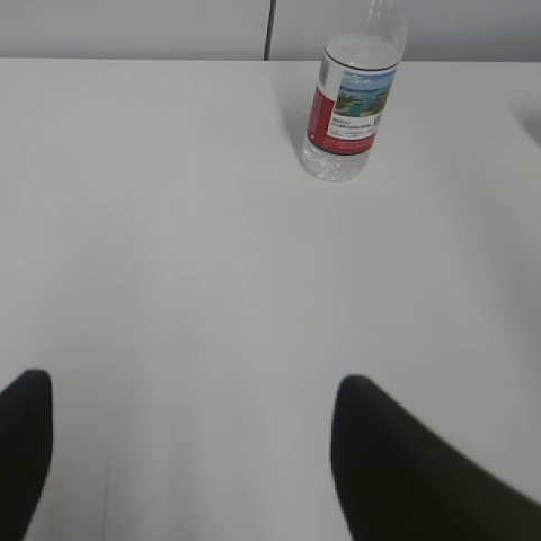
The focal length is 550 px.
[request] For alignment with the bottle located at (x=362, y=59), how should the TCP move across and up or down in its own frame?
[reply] right by 140 mm, up by 63 mm
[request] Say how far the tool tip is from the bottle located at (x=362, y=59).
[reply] 427 mm
